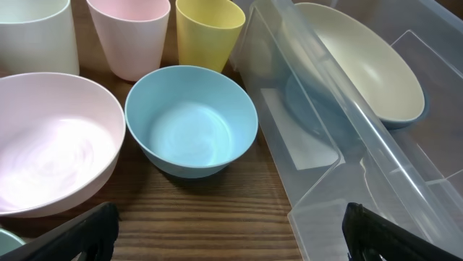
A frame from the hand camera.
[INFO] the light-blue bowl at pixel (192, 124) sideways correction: Left: 4.3 cm
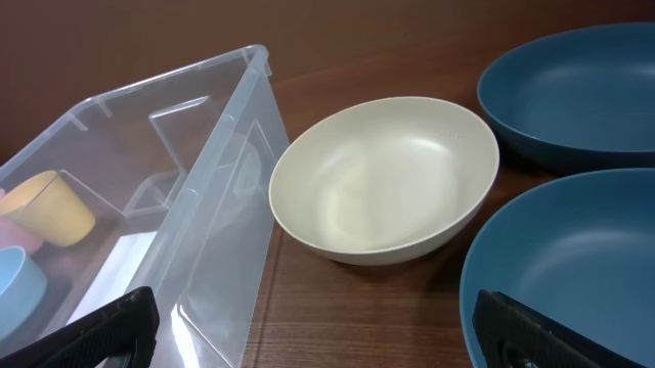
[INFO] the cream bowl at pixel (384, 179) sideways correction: Right: 6.0 cm
